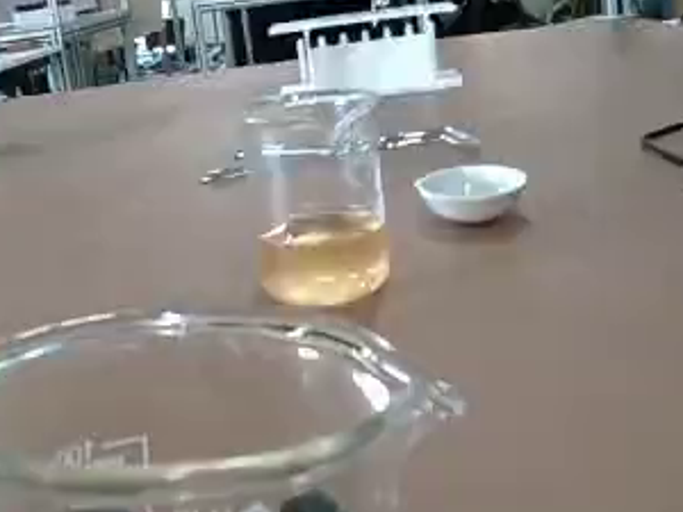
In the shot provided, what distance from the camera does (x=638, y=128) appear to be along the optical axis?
0.753m

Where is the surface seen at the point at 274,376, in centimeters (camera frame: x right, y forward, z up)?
(-1.4, 18.1, -2.4)

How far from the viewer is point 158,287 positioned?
0.510 meters

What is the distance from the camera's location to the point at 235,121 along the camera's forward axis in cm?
101.3

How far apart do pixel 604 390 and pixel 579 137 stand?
43.0cm

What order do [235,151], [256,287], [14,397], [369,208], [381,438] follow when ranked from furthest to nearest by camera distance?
[235,151] > [256,287] > [369,208] > [14,397] > [381,438]

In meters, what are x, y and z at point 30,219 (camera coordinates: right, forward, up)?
(-0.251, 0.693, 0.030)

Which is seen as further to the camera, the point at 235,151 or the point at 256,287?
the point at 235,151

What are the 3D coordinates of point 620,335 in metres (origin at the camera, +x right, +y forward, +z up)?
(0.118, 0.394, -0.033)

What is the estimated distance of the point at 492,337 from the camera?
404mm

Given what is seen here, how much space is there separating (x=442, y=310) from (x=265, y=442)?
267mm

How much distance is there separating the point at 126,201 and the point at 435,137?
0.915 feet

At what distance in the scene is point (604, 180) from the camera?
2.028 feet

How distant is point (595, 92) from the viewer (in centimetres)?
92.9

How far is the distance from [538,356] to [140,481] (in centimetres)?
28.9

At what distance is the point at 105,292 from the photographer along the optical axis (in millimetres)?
510

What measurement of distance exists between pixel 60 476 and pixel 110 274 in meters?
0.441

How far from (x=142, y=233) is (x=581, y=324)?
332 mm

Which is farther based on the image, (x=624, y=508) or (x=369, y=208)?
(x=369, y=208)

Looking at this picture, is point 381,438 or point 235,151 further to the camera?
point 235,151

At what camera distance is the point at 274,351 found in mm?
182

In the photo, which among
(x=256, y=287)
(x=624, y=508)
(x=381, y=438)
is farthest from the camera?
(x=256, y=287)

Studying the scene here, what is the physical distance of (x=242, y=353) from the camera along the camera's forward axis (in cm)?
18.4
